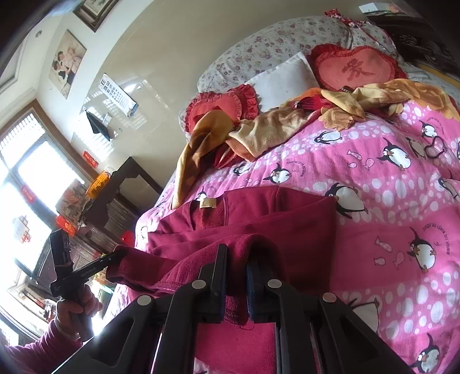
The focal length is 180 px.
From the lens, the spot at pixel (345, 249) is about sixteen centimetres away.
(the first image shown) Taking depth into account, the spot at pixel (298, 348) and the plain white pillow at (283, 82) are seventy-six centimetres apart.
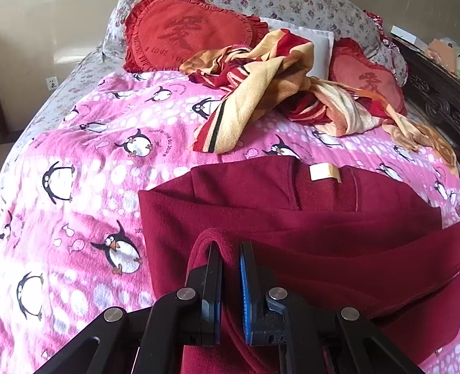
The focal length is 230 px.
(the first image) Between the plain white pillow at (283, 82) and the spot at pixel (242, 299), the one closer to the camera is the spot at pixel (242, 299).
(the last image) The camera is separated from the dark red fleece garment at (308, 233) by twenty-three centimetres.
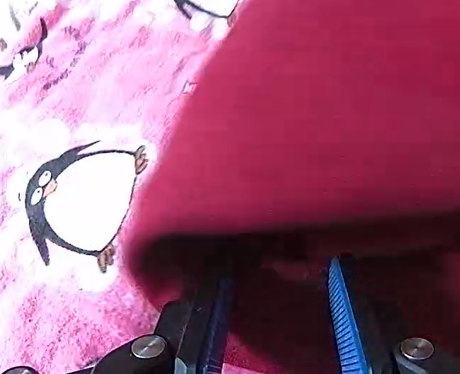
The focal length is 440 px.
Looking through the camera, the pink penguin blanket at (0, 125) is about eighteen centimetres away.
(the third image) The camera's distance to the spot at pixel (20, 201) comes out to fifteen centimetres.
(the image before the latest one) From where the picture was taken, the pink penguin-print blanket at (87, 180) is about twenty-three centimetres away.
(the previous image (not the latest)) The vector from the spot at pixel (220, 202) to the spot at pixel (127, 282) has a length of twelve centimetres.
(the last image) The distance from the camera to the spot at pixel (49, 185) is fifteen centimetres.
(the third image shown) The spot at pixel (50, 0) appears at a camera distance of twenty-three centimetres.
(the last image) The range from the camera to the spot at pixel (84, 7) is twenty-three centimetres.
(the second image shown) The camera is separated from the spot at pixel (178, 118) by thirty centimetres.
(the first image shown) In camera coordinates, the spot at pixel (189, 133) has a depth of ninety-two centimetres.
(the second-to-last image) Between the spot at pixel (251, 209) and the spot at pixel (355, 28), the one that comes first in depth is the spot at pixel (251, 209).
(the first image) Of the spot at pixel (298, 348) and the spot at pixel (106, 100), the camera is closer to the spot at pixel (298, 348).
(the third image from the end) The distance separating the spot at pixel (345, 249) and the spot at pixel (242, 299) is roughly thirteen centimetres.
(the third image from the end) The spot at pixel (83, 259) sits one hundred sixty centimetres from the camera.
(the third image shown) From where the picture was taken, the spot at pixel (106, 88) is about eighteen centimetres away.
